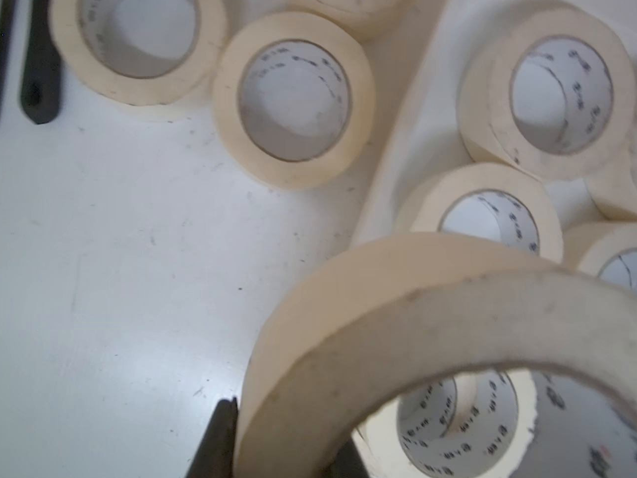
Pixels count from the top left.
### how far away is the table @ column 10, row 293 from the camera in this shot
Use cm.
Close to 23.3 cm.

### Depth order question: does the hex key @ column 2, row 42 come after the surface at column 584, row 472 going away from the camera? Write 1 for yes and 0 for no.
1

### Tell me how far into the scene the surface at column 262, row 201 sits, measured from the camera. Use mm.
266 mm from the camera.

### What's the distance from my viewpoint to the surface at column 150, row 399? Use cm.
Close to 25.9 cm.

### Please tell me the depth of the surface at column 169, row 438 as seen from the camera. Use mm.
About 264 mm.

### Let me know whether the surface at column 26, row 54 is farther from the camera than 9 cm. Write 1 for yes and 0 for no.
1

